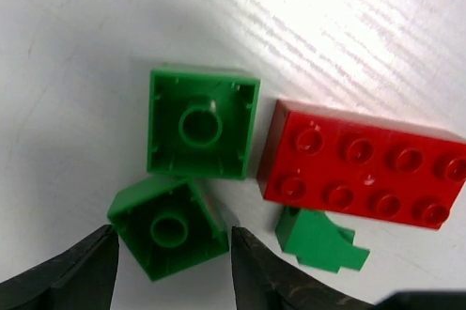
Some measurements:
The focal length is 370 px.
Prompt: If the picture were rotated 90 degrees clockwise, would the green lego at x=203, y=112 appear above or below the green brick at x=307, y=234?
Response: above

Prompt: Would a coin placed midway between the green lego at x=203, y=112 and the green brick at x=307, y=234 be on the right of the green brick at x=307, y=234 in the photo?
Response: no

